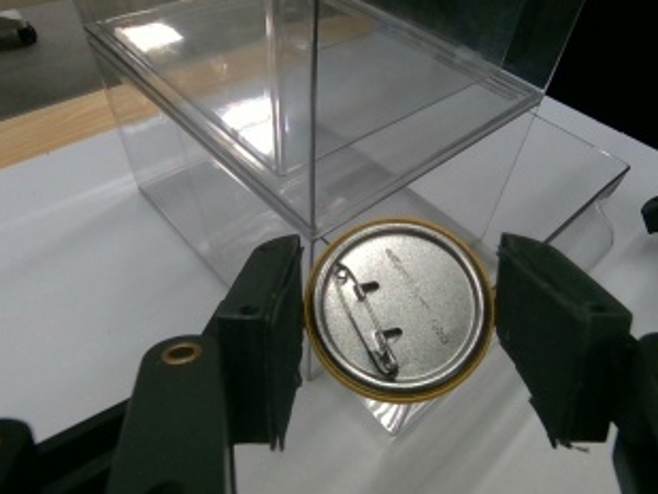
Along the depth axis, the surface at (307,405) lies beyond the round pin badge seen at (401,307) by 143 mm.
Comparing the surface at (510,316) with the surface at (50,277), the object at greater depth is the surface at (50,277).
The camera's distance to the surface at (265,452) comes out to 218 mm.
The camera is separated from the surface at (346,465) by 215 mm.
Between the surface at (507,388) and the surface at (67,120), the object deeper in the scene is the surface at (67,120).
